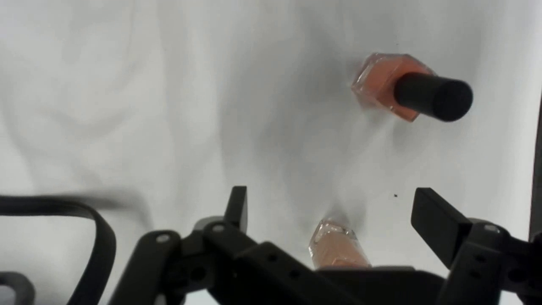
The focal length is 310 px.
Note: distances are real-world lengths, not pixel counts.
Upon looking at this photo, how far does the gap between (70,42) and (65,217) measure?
0.121 meters

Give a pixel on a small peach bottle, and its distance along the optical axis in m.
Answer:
[338,250], 0.203 m

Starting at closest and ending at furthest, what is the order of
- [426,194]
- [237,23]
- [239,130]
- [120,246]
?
[426,194] < [237,23] < [239,130] < [120,246]

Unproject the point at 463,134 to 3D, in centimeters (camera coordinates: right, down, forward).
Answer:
(13.3, -1.4, 21.6)

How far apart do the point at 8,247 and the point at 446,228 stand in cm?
28.6

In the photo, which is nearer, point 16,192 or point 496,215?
point 16,192

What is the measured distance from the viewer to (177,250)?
0.104m

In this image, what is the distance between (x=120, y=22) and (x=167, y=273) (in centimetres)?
15.4

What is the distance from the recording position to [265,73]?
195 mm

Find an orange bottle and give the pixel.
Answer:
(383,80)

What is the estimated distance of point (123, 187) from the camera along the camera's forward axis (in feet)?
0.705

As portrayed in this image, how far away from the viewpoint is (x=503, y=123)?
0.215m

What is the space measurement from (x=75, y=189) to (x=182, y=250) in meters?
0.150

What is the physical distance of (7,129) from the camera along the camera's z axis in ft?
0.654

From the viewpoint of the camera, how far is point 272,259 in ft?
0.297

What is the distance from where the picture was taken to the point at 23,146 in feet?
0.667

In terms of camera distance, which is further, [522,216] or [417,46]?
[522,216]

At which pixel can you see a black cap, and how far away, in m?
[434, 96], 0.127 m

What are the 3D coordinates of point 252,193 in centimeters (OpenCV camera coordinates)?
(-1.4, 2.8, 22.2)

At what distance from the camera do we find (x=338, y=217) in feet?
0.763
